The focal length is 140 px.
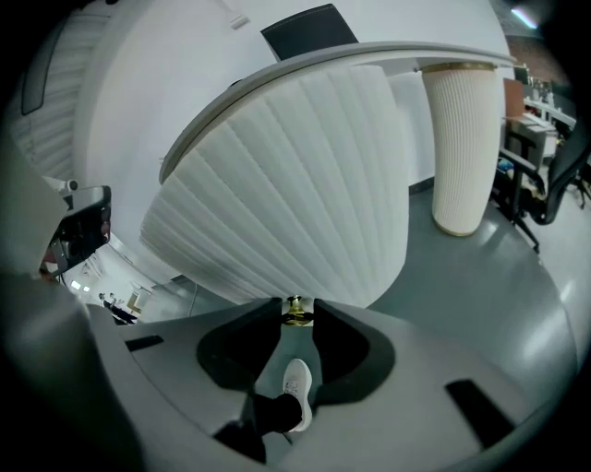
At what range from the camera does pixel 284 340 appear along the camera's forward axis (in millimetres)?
620

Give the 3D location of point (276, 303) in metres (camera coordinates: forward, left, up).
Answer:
(0.098, 0.015, -0.053)

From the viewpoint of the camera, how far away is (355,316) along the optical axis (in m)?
0.07

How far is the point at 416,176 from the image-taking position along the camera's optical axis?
25.95 inches

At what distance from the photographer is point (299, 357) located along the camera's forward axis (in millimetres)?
527

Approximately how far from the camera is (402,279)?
54.2cm

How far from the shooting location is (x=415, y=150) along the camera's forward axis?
55.6cm

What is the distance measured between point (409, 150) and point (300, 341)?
45.10 inches

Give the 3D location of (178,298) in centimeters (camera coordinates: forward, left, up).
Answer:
(154.3, 168.9, -92.6)

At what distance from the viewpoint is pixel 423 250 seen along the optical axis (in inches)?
21.69

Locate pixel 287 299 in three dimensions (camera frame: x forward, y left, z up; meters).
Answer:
(0.108, 0.007, -0.053)

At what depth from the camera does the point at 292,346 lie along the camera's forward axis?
0.58 m

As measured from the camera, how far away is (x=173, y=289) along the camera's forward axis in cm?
181.8
